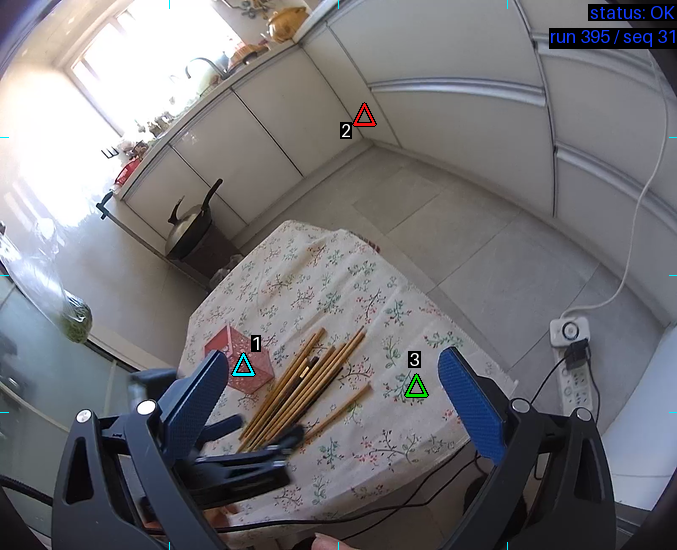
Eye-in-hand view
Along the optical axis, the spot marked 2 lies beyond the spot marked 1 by 667 mm.
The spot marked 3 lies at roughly 292 mm from the camera.
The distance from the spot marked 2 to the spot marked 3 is 1189 mm.
